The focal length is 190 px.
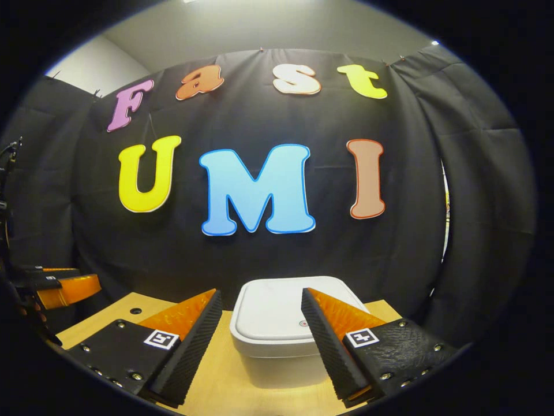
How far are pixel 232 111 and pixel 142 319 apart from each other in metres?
0.926

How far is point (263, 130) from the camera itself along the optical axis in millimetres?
542

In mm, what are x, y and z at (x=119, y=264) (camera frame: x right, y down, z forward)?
(-678, 276, 546)

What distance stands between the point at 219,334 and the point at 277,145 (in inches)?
27.88

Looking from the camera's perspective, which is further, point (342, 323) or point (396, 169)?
point (396, 169)

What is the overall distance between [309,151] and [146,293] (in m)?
0.911

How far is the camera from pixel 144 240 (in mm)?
544

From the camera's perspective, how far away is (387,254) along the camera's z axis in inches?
22.62

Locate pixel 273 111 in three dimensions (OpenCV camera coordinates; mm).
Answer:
(-3, -367, 544)

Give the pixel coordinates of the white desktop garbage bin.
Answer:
[273,341]

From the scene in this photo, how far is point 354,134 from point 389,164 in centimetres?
17.3

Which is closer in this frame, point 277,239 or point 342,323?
point 342,323

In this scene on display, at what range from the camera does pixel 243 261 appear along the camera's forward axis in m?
0.553

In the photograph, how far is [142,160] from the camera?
0.527 metres

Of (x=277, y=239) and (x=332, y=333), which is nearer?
(x=332, y=333)

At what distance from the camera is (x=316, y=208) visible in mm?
545

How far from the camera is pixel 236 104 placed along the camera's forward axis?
0.544m

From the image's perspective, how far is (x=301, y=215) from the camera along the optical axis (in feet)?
1.754
